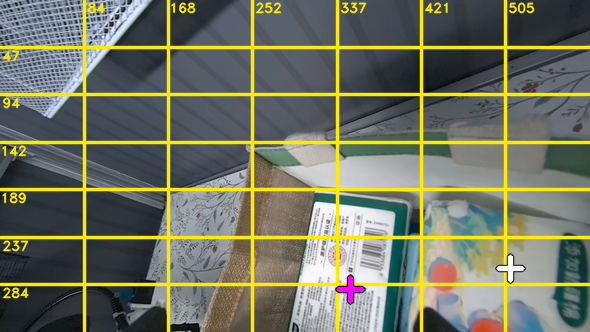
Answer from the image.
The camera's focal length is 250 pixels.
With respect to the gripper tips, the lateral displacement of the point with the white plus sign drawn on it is 4.9 inches right.
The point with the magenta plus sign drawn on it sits 5.2 inches from the gripper's fingertips.
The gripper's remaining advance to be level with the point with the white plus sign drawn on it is 1.9 inches.
